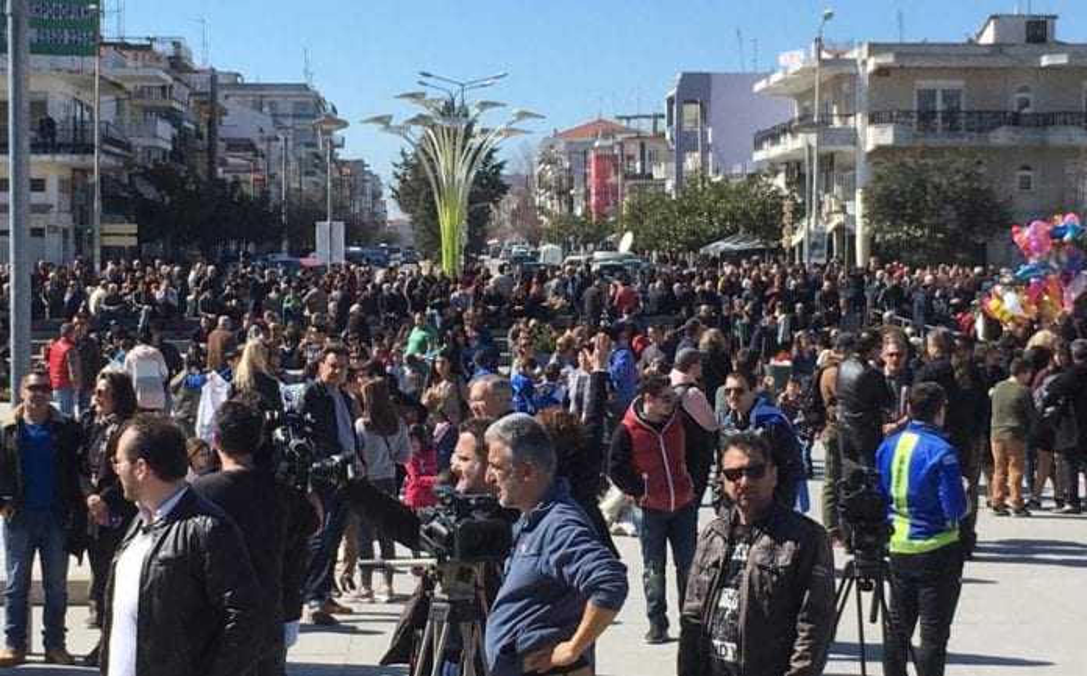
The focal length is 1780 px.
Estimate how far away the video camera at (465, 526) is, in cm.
584.0
